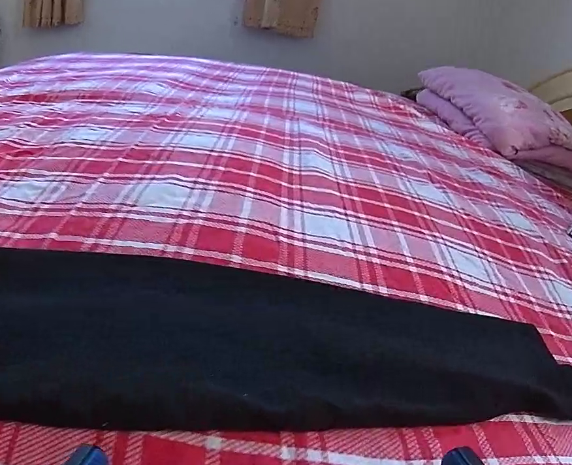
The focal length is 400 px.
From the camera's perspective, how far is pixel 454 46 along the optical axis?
1957 mm

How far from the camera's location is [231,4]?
6.328 ft

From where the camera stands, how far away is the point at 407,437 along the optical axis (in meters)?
0.202

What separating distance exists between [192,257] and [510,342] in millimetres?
279

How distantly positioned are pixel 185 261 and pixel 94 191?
15.7 cm

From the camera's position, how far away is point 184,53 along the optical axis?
204.4 centimetres

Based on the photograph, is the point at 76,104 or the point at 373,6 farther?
the point at 373,6

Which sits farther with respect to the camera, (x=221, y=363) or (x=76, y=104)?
(x=76, y=104)

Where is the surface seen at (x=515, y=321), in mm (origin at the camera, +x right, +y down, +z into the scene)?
(218, 72, 329)

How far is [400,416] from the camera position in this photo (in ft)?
0.696

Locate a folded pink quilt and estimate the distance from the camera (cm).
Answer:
[511,117], 91.5 cm

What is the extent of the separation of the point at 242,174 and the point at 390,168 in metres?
0.251

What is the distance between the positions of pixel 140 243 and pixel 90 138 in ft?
0.927

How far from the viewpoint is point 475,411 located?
8.85 inches

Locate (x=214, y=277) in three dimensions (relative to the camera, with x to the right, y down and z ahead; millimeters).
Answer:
(-54, 33, 297)

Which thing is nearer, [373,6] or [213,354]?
[213,354]

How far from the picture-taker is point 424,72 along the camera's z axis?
1.291 metres

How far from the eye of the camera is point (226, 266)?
0.310 m
